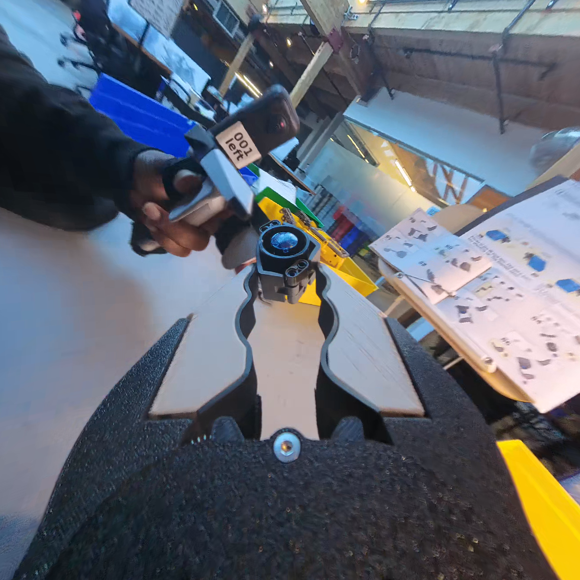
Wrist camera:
Tell me the distance from the camera to the open instruction booklet seen at (470,282). Report lengths in cm. No need to be exact. Reply in plain English. From the lens, the open instruction booklet seen at (470,282) is about 43 centimetres away.
Distance of the spot at pixel (518,429) from the lens in cm? No need to be exact. Reply in plain English. From the viewpoint of this photo, the spot at pixel (518,429) is 258 centimetres away.
Determine whether the spot at pixel (557,15) is positioned farther from the camera than the round blue lens seen at (284,247). Write 1 for yes and 0 for no. 1
